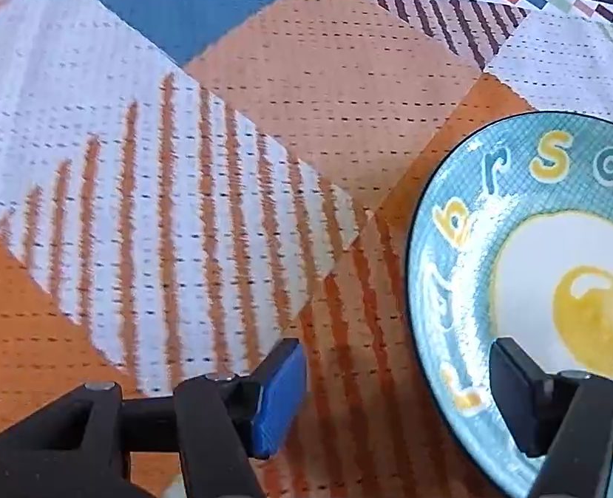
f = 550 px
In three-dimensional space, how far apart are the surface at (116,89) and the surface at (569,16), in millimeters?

Best guess: 303 millimeters.

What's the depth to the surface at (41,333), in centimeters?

Its depth is about 19.4 centimeters.

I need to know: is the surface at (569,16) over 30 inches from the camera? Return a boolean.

False

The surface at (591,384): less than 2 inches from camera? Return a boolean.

False

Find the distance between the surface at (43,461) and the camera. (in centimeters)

6.9 centimeters.

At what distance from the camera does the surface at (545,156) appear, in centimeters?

Approximately 24.2 centimeters.

